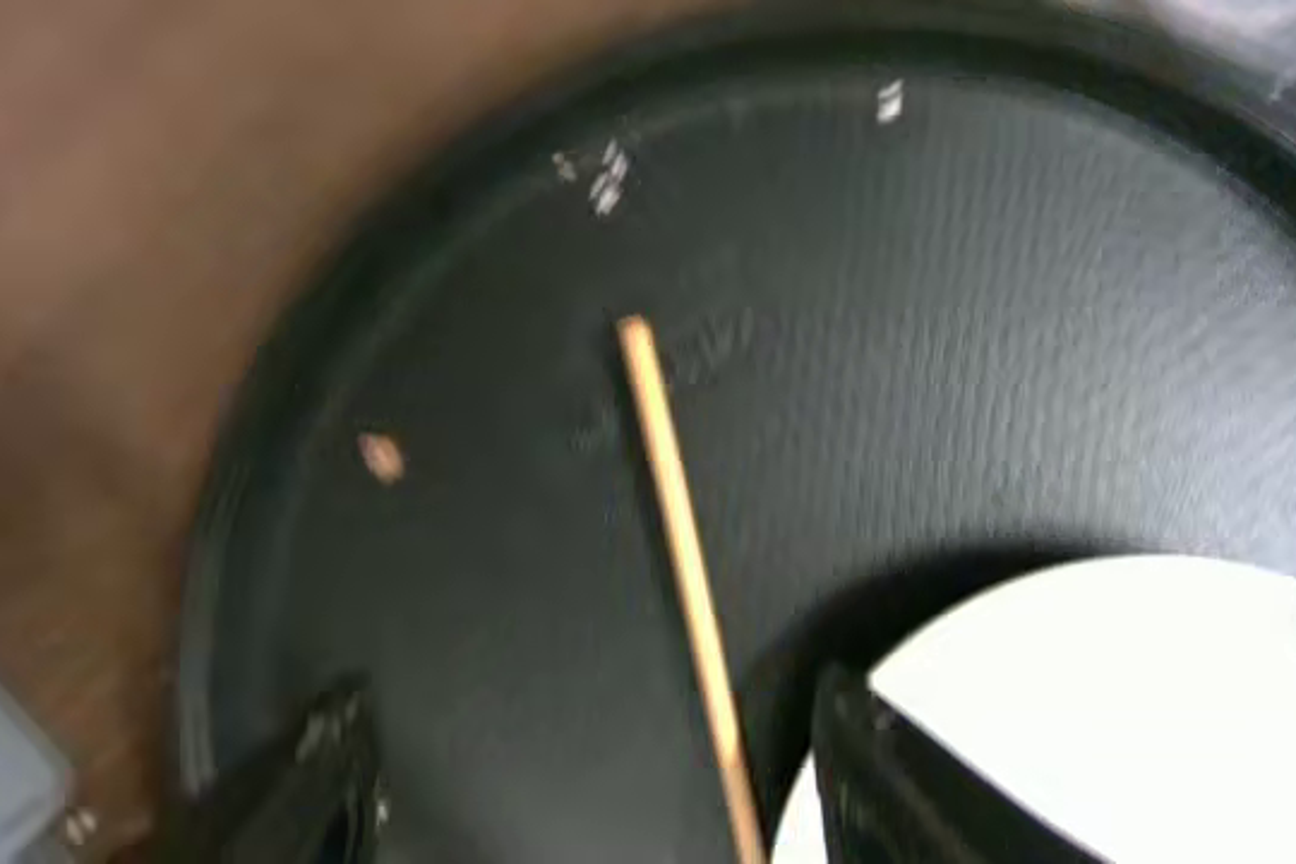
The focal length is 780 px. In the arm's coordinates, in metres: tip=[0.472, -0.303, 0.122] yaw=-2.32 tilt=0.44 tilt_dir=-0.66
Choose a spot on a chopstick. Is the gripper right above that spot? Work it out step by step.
Chopstick: pixel (687, 577)
Spot straight below the gripper: (618, 548)
Gap right in the image ≈ 0.020 m
Gap up in the image ≈ -0.008 m
Image right, in the arm's axes = (cos(yaw), sin(yaw)) = (cos(-2.32), sin(-2.32)) = (-0.681, -0.732)
Image up, in the arm's axes = (-sin(yaw), cos(yaw)) = (0.732, -0.681)
Move = gap right × image right + gap up × image up = 0.020 × (-0.681, -0.732) + (-0.008) × (0.732, -0.681) = (-0.019, -0.009) m
Goal = tip + move = (0.472, -0.303) + (-0.019, -0.009) = (0.453, -0.312) m
Distance to move = √((-0.019)² + (-0.009)²) = 0.021 m
Lined up (within 0.02 m)? 0.021 ≥ 0.02, so no
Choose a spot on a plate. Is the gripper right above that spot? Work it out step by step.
Plate: pixel (1131, 721)
Spot straight below the gripper: (618, 548)
Gap right in the image ≈ 0.142 m
Gap up in the image ≈ -0.047 m
Image right, in the arm's axes = (cos(yaw), sin(yaw)) = (cos(-2.32), sin(-2.32)) = (-0.681, -0.732)
Image up, in the arm's axes = (-sin(yaw), cos(yaw)) = (0.732, -0.681)
Move = gap right × image right + gap up × image up = 0.142 × (-0.681, -0.732) + (-0.047) × (0.732, -0.681) = (-0.131, -0.072) m
Goal = tip + move = (0.472, -0.303) + (-0.131, -0.072) = (0.341, -0.375) m
Distance to move = √((-0.131)² + (-0.072)²) = 0.149 m
Lined up (within 0.02 m)? 0.149 ≥ 0.02, so no
